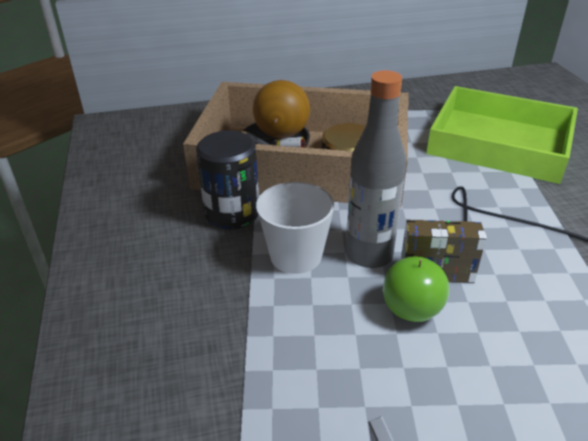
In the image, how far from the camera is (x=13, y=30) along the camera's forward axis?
3214mm

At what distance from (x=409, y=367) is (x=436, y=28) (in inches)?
35.67

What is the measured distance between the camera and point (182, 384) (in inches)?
21.78

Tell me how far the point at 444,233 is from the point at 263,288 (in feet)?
0.70

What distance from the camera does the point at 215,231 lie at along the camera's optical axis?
2.419 feet

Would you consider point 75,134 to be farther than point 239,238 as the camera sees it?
Yes

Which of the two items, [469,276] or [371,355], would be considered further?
[469,276]

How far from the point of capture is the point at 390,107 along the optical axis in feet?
1.85

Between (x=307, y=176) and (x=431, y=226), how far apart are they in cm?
20.3

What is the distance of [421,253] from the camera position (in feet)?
2.07

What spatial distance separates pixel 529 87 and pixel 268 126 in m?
0.56

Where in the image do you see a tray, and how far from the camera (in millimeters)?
(507, 128), 935 millimeters

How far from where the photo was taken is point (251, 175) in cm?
70.1

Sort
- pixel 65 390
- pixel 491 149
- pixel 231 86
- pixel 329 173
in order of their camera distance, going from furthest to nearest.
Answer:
pixel 231 86 → pixel 491 149 → pixel 329 173 → pixel 65 390

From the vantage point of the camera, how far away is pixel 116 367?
1.868 ft

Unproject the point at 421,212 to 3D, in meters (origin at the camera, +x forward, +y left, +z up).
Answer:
(0.762, -0.172, 0.011)

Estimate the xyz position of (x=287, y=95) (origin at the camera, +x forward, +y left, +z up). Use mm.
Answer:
(786, 10, 175)

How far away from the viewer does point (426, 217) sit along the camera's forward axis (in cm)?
75.4
